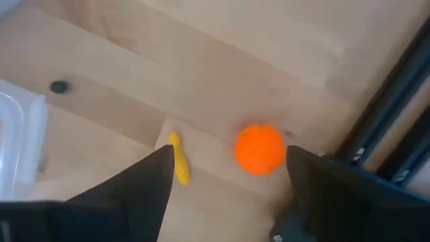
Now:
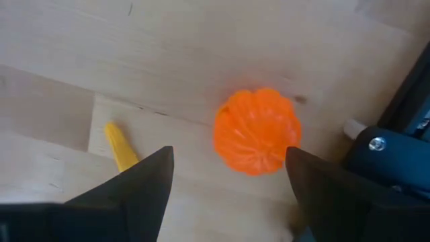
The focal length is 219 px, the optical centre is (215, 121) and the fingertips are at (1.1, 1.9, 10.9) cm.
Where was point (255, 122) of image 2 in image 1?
[260, 144]
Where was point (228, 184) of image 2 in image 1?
[237, 182]
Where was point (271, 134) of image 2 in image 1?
[268, 152]
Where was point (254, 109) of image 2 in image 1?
[260, 136]
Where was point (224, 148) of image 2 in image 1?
[240, 157]
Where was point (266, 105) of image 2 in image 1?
[267, 135]
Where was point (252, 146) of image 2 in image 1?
[257, 158]
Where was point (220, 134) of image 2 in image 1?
[239, 148]
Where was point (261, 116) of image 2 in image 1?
[263, 141]
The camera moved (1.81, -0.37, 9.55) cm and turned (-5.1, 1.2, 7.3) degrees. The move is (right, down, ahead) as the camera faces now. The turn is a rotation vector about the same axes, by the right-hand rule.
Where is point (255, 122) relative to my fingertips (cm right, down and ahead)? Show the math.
Match in image 1: (260, 144)
Lens distortion: small
With the camera's turn undone = (260, 144) rotated by (5.1, -1.2, -7.3) degrees = (256, 119)
Parallax in y = 119 - 122 = -3 px, too small to triangulate
Depth ≈ 11.9 cm
Right of the camera = (x - centre x) · depth / focal length = (255 - 215) · 11.9 / 219 = 2.2 cm
Down from the camera = (y - centre y) · depth / focal length = (122 - 121) · 11.9 / 219 = 0.1 cm
From the fingertips = (right, down, depth) - fingertips = (2.2, 0.1, 11.9) - (1.1, 1.9, 10.9) = (1.1, -1.8, 1.0) cm
Would closing now pinch that exact spot? no
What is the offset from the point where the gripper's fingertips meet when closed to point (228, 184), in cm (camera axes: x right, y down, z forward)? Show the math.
Match in image 1: (237, 182)
Lens distortion: small
With the camera's turn undone = (237, 182) rotated by (5.1, -1.2, -7.3) degrees = (238, 158)
Parallax in y = 158 - 184 = -26 px
Pixels from centre = 158 - 121 = 37 px
Depth = (focal length · move down - pixels from centre · move ahead) / parallax = (219 · (-0.37) - 37 · 9.55) / (-26) = (-81.03 - 353.35) / (-26) = -434.38 / (-26) = 16.7 cm
Right of the camera = (x - centre x) · depth / focal length = (228 - 215) · 16.7 / 219 = 1.0 cm
Down from the camera = (y - centre y) · depth / focal length = (184 - 121) · 16.7 / 219 = 4.8 cm
From the fingertips = (right, down, depth) - fingertips = (1.0, 4.8, 16.7) - (1.1, 1.9, 10.9) = (-0.1, 2.9, 5.8) cm
Would closing now pinch that exact spot? no
